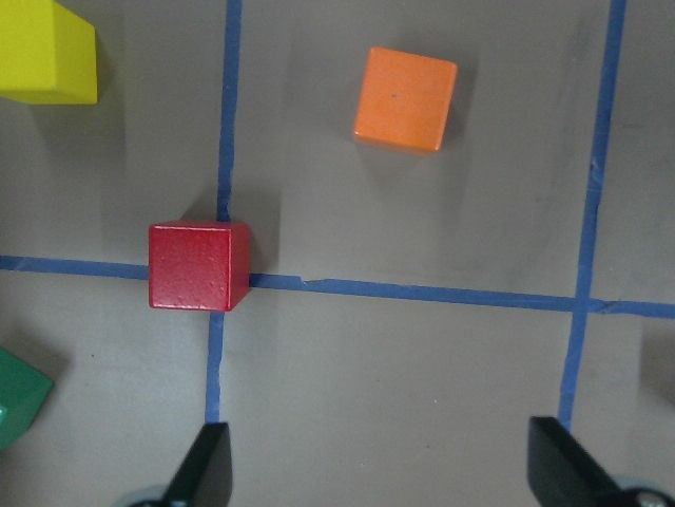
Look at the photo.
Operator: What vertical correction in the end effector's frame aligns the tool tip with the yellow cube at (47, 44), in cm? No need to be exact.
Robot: It's 16 cm up in the gripper's frame.
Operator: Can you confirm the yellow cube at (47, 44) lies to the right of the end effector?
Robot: No.
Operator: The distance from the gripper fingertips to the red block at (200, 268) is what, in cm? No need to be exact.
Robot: The red block at (200, 268) is 16 cm away.
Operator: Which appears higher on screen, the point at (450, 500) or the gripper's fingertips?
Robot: In the 2D image, the gripper's fingertips appear higher than the point at (450, 500).
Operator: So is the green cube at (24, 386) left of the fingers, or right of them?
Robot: Left!
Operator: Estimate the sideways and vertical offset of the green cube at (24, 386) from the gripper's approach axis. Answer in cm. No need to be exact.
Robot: It's 22 cm left and 5 cm down.
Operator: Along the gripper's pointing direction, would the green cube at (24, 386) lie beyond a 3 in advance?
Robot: Yes.
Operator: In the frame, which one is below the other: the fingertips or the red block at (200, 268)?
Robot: In the frame, the fingertips are below the red block at (200, 268).
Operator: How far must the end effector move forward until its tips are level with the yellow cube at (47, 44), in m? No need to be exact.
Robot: Still 0.13 m.
